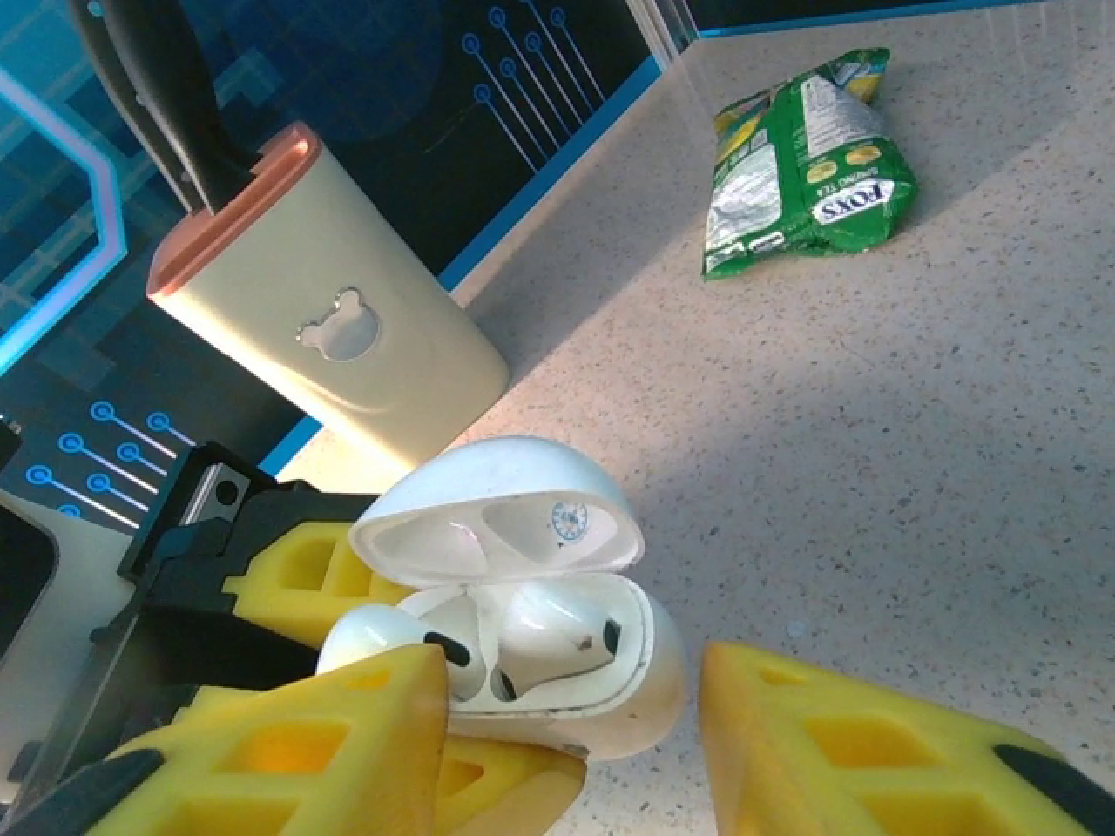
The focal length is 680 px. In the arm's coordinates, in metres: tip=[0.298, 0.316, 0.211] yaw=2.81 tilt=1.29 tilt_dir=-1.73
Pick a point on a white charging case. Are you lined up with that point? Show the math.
White charging case: at (601, 669)
Going straight down, the gripper lands at: (570, 678)
Gap right in the picture ~ 0.007 m
Gap up in the picture ~ -0.002 m
Picture right, in the arm's axes = (cos(yaw), sin(yaw)) = (cos(2.81), sin(2.81)) = (-0.946, 0.326)
Picture up, in the arm's axes = (-sin(yaw), cos(yaw)) = (-0.326, -0.946)
Move = gap right * picture right + gap up * picture up = 0.007 * (-0.946, 0.326) + (-0.002) * (-0.326, -0.946) = (-0.006, 0.004) m
Target = tip + move = (0.298, 0.316) + (-0.006, 0.004) = (0.292, 0.320) m
Distance to move = sqrt((-0.006)**2 + 0.004**2) = 0.007 m
Lined up (within 0.02 m)? 0.007 < 0.02, so yes
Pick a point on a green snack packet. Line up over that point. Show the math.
Green snack packet: at (805, 166)
Going straight down, the gripper lands at: (570, 678)
Gap right in the picture ~ 0.077 m
Gap up in the picture ~ 0.357 m
Picture right, in the arm's axes = (cos(yaw), sin(yaw)) = (cos(2.81), sin(2.81)) = (-0.946, 0.326)
Picture up, in the arm's axes = (-sin(yaw), cos(yaw)) = (-0.326, -0.946)
Move = gap right * picture right + gap up * picture up = 0.077 * (-0.946, 0.326) + 0.357 * (-0.326, -0.946) = (-0.189, -0.313) m
Target = tip + move = (0.298, 0.316) + (-0.189, -0.313) = (0.109, 0.003) m
Distance to move = sqrt((-0.189)**2 + (-0.313)**2) = 0.366 m
Lined up already (within 0.02 m)? 0.366 >= 0.02, so no
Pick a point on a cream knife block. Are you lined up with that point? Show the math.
Cream knife block: at (323, 333)
Going straight down, the gripper lands at: (570, 678)
Gap right in the picture ~ -0.210 m
Gap up in the picture ~ 0.287 m
Picture right, in the arm's axes = (cos(yaw), sin(yaw)) = (cos(2.81), sin(2.81)) = (-0.946, 0.326)
Picture up, in the arm's axes = (-sin(yaw), cos(yaw)) = (-0.326, -0.946)
Move = gap right * picture right + gap up * picture up = -0.210 * (-0.946, 0.326) + 0.287 * (-0.326, -0.946) = (0.105, -0.340) m
Target = tip + move = (0.298, 0.316) + (0.105, -0.340) = (0.403, -0.024) m
Distance to move = sqrt(0.105**2 + (-0.340)**2) = 0.356 m
Lined up (within 0.02 m)? 0.356 >= 0.02, so no
